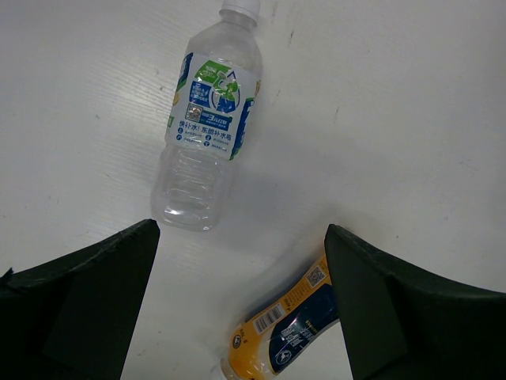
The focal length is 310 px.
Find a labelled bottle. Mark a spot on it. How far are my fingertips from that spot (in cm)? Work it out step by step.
Where the fingertips would meet: at (240, 227), depth ≈ 14.9 cm
Labelled bottle: at (218, 85), depth ≈ 23.5 cm
Ahead = object depth - fingertip depth = 23.5 - 14.9 = 8.6 cm
Right of the fingertips ≈ -2.0 cm
Down from the fingertips ≈ -9.8 cm
Distance = √(ahead² + right² + down²) = √(8.6² + (-2.0)² + (-9.8)²) = 13.2 cm
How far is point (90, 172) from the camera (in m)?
0.297
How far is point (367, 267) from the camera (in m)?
0.097
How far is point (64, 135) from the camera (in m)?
0.286
